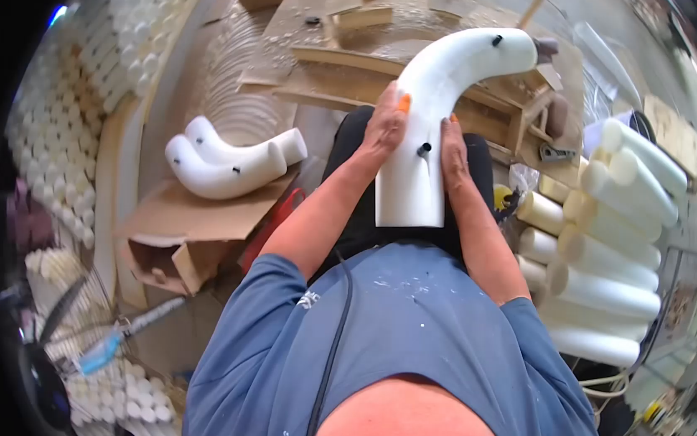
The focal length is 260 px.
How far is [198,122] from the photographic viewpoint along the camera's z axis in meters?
0.979

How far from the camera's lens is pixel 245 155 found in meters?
0.824

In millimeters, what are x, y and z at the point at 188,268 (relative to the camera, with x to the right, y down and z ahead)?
(-523, 149, 697)

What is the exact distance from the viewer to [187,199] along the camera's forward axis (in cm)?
89.5

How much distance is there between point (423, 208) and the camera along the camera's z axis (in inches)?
16.43

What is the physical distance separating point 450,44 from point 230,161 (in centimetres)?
75.8

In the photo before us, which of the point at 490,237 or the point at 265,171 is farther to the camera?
the point at 265,171

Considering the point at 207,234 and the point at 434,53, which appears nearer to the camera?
the point at 434,53

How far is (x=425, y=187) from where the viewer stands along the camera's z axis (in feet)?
1.365

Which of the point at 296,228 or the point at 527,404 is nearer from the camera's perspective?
the point at 527,404

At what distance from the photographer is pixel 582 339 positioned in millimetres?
603

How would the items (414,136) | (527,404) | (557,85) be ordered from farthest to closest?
(557,85)
(414,136)
(527,404)

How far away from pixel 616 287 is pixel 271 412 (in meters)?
1.077

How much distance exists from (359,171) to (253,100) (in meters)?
0.962

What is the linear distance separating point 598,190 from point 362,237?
0.829 m

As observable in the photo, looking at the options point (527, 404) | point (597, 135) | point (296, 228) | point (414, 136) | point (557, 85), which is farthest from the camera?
point (597, 135)

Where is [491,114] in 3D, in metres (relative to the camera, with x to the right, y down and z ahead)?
(0.384, -0.296, 0.589)

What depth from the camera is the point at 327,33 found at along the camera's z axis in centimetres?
62.8

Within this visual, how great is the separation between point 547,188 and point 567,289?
0.471m

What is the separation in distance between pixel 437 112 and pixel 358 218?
24.9 cm

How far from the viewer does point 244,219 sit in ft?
2.409

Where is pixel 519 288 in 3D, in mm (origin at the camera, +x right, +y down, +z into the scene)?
(266, 109, 326)

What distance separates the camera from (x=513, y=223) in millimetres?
938
